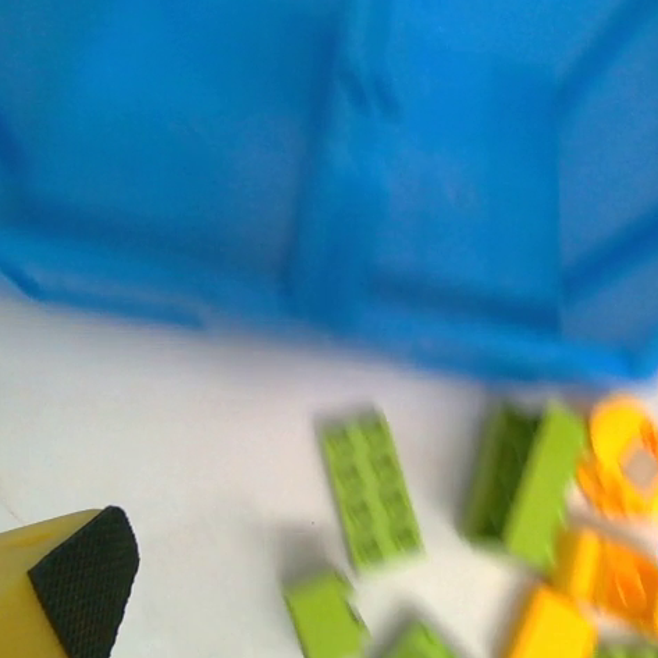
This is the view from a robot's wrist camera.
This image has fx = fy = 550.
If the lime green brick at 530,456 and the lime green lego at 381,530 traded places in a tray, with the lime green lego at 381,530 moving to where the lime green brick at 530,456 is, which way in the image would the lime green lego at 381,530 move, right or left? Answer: Right
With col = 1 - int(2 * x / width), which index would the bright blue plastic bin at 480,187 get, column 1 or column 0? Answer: Column 0
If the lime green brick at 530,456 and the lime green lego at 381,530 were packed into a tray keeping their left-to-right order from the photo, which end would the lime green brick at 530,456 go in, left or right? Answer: Right
